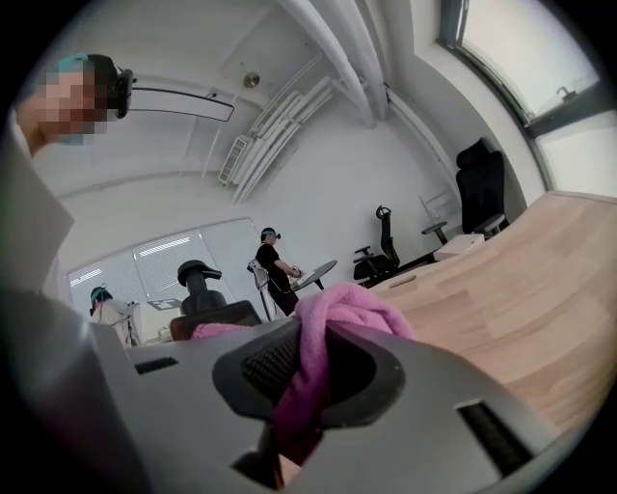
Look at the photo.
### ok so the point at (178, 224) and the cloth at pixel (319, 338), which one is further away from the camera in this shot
the point at (178, 224)

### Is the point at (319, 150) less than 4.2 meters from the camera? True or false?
true

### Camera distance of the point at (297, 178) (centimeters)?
240.9 centimeters

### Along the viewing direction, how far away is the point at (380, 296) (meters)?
0.469 meters

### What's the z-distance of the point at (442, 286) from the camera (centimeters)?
29.9 centimeters

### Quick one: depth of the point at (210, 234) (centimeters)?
222.7 centimeters

